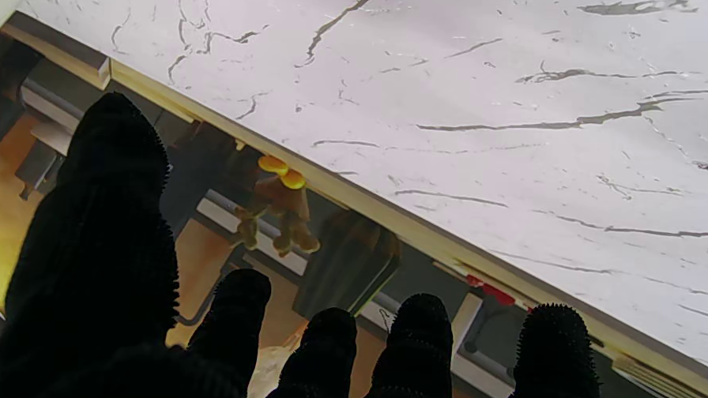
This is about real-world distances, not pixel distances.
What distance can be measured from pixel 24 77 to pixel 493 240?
973 millimetres

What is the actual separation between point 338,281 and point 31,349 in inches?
25.65

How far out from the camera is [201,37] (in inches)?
12.54

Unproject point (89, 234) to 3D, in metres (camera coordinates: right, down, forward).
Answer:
(-0.041, 0.006, 0.062)

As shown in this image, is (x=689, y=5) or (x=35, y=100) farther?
(x=35, y=100)

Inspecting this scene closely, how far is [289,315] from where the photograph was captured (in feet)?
2.266

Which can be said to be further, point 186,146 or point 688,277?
point 186,146

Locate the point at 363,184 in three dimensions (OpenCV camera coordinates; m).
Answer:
(0.008, -0.014, 0.429)

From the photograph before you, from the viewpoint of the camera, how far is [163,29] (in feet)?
1.150

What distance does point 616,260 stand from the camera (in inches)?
11.19

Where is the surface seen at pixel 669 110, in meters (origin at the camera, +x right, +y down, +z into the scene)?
(0.104, -0.030, 0.159)

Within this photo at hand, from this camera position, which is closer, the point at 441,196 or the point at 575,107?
the point at 575,107

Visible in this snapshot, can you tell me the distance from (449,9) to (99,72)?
2.796ft

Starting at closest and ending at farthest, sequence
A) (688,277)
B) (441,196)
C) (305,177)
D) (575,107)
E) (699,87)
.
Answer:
1. (699,87)
2. (575,107)
3. (688,277)
4. (441,196)
5. (305,177)

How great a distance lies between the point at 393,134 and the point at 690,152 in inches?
6.07

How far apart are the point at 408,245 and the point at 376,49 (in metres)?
0.491

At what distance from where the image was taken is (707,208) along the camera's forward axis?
7.71 inches

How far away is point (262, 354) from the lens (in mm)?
677

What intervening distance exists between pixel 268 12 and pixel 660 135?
0.187 meters

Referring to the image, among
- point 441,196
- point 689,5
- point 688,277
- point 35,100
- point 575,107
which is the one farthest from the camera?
point 35,100

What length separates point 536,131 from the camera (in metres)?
0.207

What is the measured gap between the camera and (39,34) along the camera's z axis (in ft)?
2.701

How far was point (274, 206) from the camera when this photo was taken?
2.348ft
